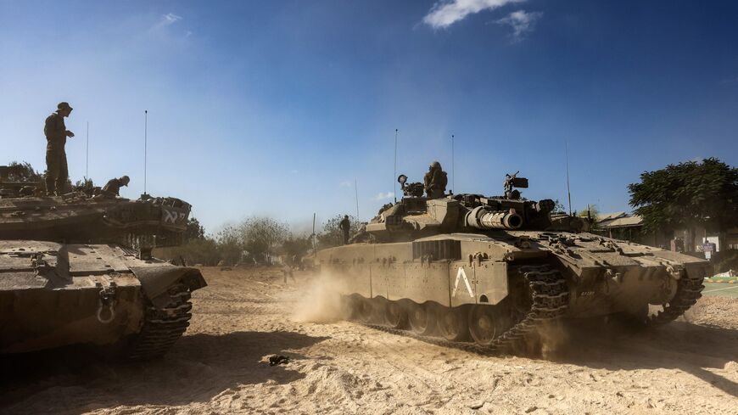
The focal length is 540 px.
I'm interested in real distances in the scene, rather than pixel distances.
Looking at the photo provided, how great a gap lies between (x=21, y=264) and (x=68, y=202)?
8.29ft

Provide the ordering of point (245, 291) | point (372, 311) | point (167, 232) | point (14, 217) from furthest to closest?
point (245, 291) → point (372, 311) → point (167, 232) → point (14, 217)

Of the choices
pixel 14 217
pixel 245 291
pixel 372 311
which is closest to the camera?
pixel 14 217

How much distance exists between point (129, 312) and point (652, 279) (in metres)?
7.74

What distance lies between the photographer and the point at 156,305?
701 centimetres

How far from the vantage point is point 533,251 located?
792cm

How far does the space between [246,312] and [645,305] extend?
32.4 ft

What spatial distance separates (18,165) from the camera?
1067cm

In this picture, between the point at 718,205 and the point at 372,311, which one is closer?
the point at 372,311

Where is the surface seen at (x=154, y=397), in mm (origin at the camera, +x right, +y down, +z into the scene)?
(-2396, 2125, 6020)

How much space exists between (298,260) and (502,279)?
1316 inches

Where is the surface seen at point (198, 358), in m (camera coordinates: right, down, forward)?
(-2.63, 2.32, 8.27)

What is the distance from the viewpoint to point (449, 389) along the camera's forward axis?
6348 millimetres

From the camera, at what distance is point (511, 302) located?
845 centimetres

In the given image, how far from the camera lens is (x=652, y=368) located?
7.20 meters

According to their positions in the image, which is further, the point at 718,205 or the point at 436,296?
the point at 718,205

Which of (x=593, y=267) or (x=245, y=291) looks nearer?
(x=593, y=267)

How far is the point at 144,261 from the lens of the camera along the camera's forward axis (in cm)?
777

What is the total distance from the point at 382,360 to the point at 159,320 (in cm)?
327

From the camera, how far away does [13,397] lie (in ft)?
20.3

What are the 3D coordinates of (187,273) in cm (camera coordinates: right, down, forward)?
(-260, 95, 773)

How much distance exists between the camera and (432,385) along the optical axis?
654cm

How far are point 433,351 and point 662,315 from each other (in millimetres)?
4154
